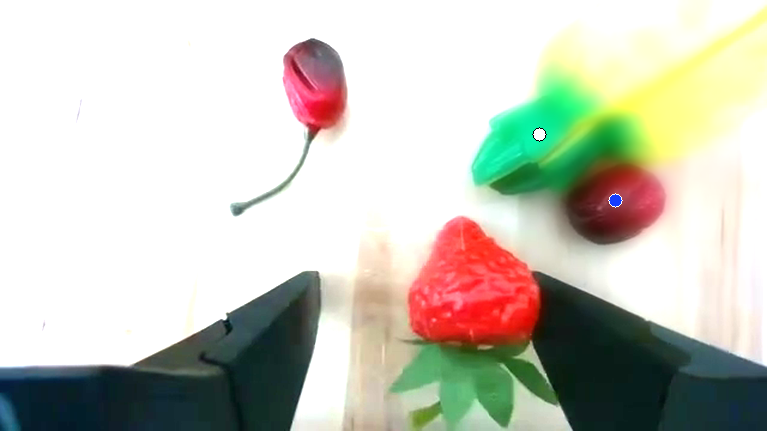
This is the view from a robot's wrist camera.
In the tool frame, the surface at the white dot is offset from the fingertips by 3 cm to the right, 4 cm up and 0 cm back.
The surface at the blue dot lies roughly 6 cm from the fingertips.
